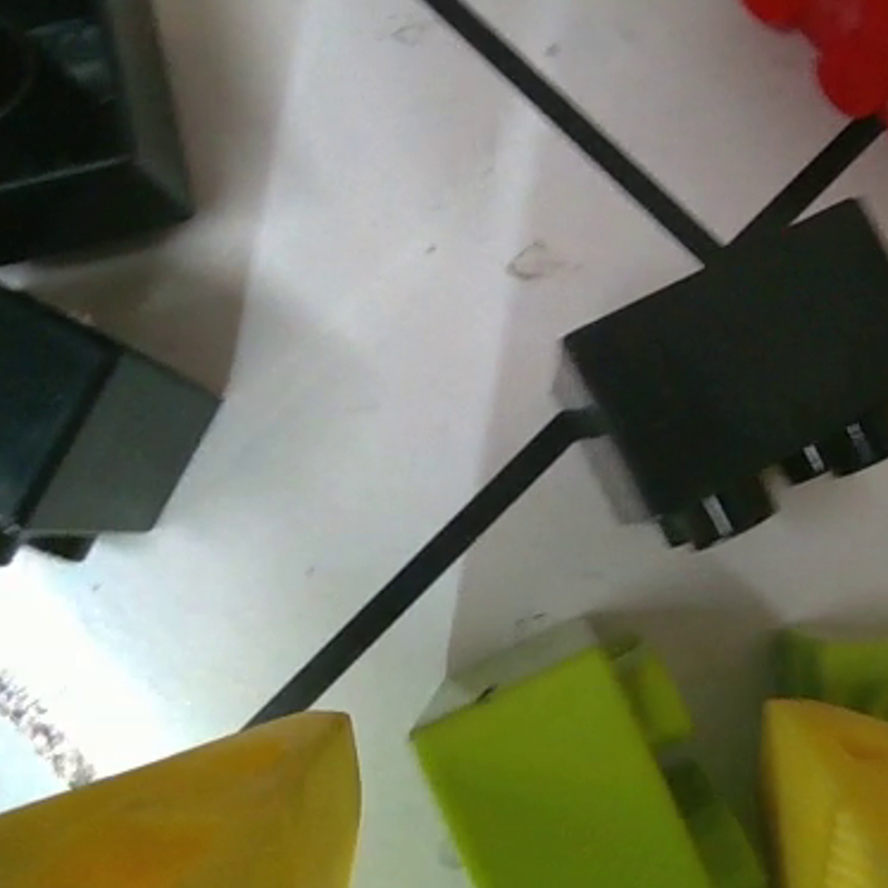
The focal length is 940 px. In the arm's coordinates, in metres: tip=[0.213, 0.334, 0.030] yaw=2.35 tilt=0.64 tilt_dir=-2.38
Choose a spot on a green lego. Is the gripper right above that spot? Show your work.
Green lego: pixel (605, 853)
Spot straight below the gripper: (553, 757)
Error right in the picture: about 0.004 m
Error up in the picture: about -0.007 m
Picture right, in the arm's axes = (cos(yaw), sin(yaw)) = (cos(2.35), sin(2.35)) = (-0.703, 0.711)
Picture up, in the arm's axes = (-sin(yaw), cos(yaw)) = (-0.711, -0.703)
Move = error right * picture right + error up * picture up = 0.004 * (-0.703, 0.711) + (-0.007) * (-0.711, -0.703) = (0.002, 0.008) m
New position = tip + move = (0.213, 0.334) + (0.002, 0.008) = (0.215, 0.342) m
Length of the move = sqrt(0.002^2 + 0.008^2) = 0.008 m
Lined up (within 0.02 m)? 0.008 < 0.02, so yes
